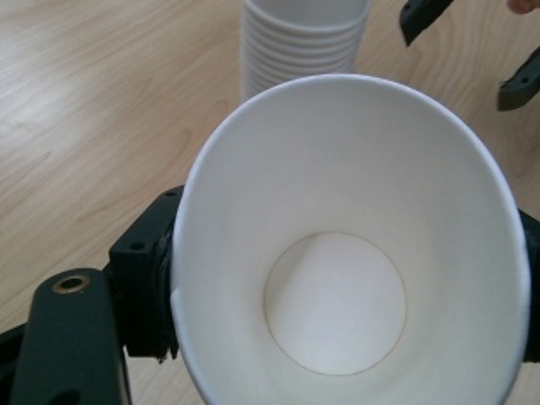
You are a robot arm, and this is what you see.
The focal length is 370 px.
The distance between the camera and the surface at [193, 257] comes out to 3.0 in.
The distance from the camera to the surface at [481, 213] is 3.0 in.
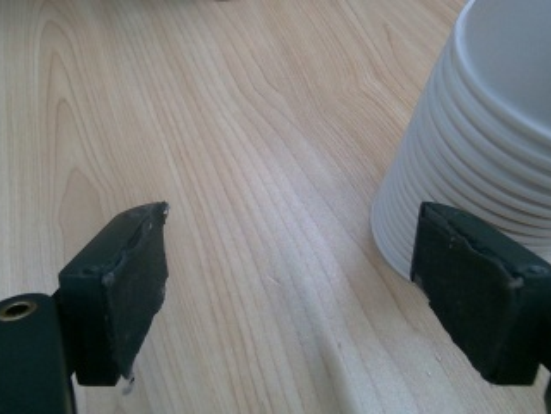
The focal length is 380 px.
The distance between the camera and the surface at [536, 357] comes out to 2.7 in.
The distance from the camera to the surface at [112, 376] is 2.7 in.
